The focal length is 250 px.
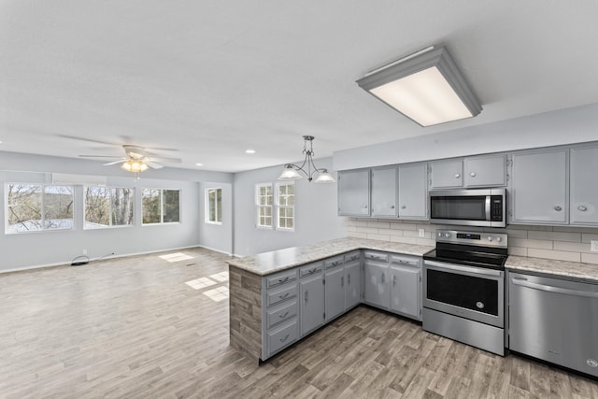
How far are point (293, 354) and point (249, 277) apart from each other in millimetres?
949

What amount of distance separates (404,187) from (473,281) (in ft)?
4.69

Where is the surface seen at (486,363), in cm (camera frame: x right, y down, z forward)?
(183, 160, 248)

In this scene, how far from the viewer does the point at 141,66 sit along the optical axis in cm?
168

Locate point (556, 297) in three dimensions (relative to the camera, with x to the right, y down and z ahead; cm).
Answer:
(237, 91, 235)

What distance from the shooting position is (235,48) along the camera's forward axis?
1.48 m

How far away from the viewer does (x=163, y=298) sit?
4215 mm

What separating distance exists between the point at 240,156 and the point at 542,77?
418cm

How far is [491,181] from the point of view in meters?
2.93

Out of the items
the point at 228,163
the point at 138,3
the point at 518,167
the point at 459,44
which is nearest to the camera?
the point at 138,3

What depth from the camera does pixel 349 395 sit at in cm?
209

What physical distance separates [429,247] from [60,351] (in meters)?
4.59

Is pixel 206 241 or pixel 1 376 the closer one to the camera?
pixel 1 376

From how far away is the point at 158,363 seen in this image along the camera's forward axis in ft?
8.27

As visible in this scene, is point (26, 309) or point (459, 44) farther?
point (26, 309)

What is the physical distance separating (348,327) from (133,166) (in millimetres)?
3949

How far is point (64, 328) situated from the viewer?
3.21 metres

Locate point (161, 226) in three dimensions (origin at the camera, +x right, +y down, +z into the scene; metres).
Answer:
(-4.44, 0.87, 8.20)

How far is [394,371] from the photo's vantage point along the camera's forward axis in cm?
238

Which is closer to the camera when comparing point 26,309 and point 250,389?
point 250,389

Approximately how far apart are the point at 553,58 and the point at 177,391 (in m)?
3.68

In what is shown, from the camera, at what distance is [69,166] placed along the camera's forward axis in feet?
16.6

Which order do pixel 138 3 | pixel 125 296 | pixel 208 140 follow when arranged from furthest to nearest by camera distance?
1. pixel 125 296
2. pixel 208 140
3. pixel 138 3
